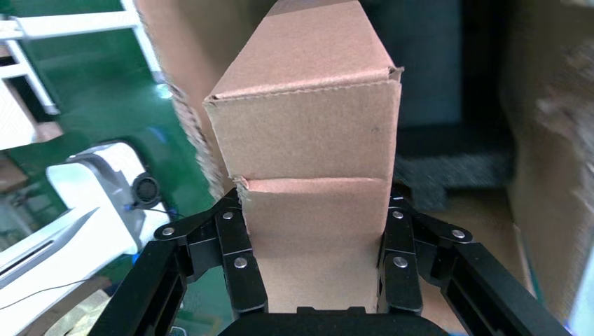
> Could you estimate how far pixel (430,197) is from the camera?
381mm
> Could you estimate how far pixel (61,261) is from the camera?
1438mm
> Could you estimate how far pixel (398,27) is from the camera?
378mm
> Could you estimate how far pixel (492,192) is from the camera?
413mm
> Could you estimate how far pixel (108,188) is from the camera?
1570mm
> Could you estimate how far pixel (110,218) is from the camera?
1612mm
